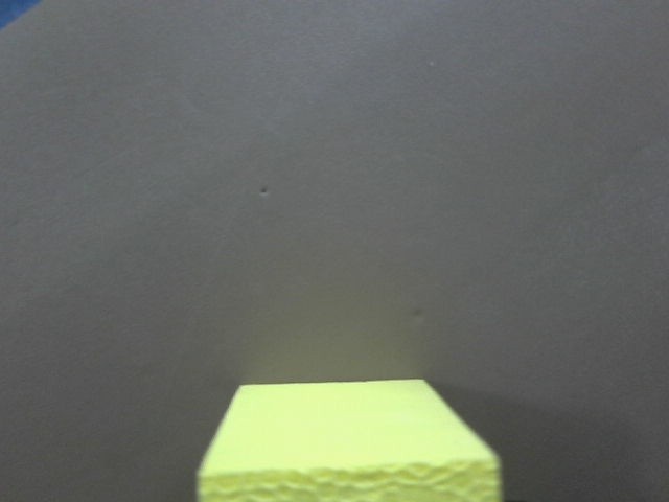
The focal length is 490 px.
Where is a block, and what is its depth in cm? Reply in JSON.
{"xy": [345, 440], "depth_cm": 10.8}
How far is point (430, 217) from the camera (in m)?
0.157
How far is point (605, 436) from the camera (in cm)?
15.9
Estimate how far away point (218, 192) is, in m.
0.154
